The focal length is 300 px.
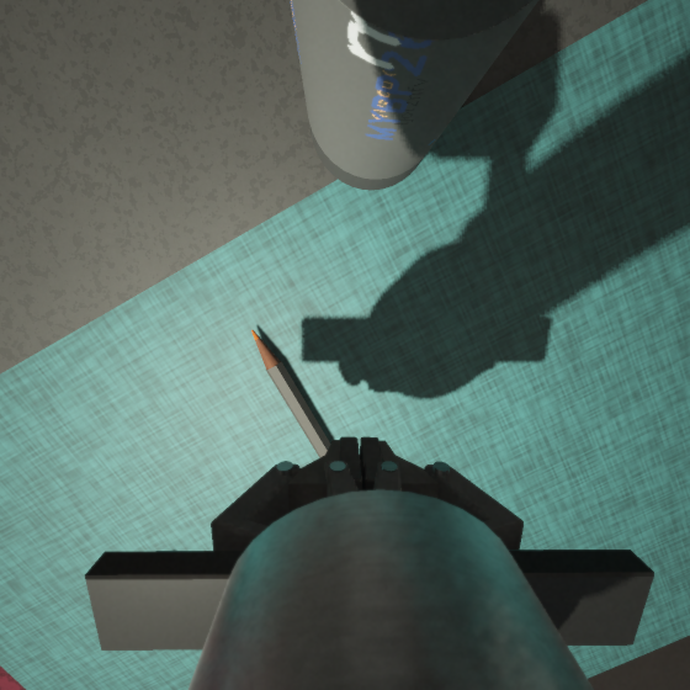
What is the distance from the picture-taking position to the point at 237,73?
0.126 metres

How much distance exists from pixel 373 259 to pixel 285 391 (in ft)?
0.249

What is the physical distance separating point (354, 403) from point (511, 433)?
88 millimetres

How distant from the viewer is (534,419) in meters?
0.162

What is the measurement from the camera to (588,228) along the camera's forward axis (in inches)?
5.62

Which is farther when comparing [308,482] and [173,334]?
[173,334]

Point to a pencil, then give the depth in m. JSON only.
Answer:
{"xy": [293, 398], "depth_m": 0.146}

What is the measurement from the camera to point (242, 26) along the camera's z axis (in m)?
0.123

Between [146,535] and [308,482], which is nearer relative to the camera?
[308,482]

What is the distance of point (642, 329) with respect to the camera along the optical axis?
0.154m

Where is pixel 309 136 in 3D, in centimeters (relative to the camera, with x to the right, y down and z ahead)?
(-1.5, -9.2, 13.2)

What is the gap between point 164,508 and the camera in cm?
16.5

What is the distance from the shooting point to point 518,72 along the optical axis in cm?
13.0

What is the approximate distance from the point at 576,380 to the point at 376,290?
117 mm

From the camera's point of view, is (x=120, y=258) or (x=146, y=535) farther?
(x=146, y=535)

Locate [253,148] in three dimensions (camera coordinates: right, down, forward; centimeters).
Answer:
(-4.0, -8.6, 13.2)

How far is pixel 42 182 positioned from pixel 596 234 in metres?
0.254

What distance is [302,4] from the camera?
58 mm
